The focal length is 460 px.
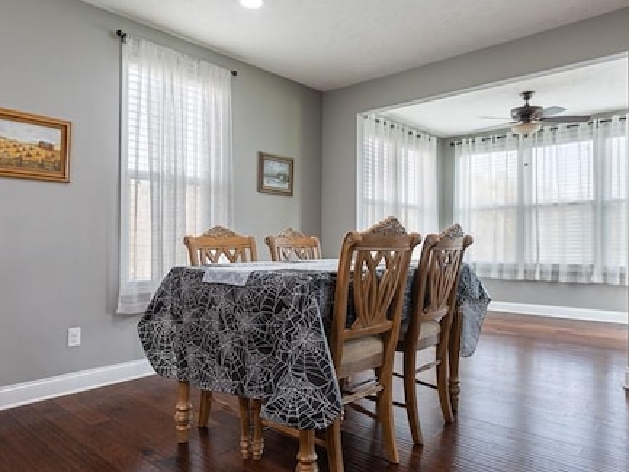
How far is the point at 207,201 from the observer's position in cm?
391

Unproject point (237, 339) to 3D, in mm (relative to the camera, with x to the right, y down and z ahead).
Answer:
(-318, 423, 1907)

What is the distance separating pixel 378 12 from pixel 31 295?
3.07 m

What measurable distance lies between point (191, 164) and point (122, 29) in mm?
1108

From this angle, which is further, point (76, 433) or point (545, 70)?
point (545, 70)

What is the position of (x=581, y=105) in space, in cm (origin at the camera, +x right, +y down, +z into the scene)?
(318, -156, 545)

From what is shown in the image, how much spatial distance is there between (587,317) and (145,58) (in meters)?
5.85

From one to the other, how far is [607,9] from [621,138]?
284 centimetres

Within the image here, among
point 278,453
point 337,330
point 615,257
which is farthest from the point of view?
point 615,257

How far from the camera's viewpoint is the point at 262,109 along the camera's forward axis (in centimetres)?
450

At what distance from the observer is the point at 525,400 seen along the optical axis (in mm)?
2904

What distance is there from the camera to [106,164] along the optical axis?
3.32m

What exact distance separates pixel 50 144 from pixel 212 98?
1.41 m

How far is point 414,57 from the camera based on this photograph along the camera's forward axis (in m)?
4.20

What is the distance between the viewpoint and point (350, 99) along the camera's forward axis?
16.4 ft

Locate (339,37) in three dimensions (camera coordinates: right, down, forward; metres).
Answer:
(0.20, -1.64, 3.76)

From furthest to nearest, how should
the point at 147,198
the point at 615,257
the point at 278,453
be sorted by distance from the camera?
1. the point at 615,257
2. the point at 147,198
3. the point at 278,453

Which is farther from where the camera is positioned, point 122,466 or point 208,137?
point 208,137

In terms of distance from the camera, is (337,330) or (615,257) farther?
(615,257)

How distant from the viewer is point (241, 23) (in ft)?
11.5

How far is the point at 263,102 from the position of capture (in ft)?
14.8

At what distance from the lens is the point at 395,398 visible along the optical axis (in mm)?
2888

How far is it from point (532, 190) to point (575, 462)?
488 centimetres
